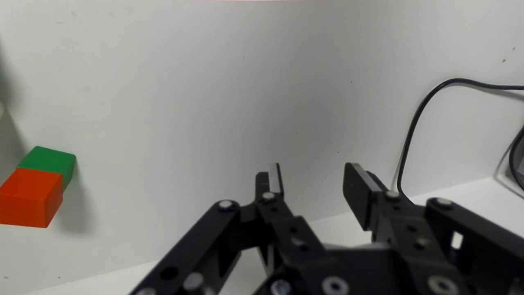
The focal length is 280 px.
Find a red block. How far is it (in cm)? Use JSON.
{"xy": [31, 196], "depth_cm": 32.9}
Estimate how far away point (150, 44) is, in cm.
34.4
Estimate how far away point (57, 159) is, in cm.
38.9
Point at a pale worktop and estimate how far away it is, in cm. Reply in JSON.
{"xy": [184, 90], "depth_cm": 38.2}
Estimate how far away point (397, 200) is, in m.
0.12
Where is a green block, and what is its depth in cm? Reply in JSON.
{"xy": [49, 159], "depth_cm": 38.3}
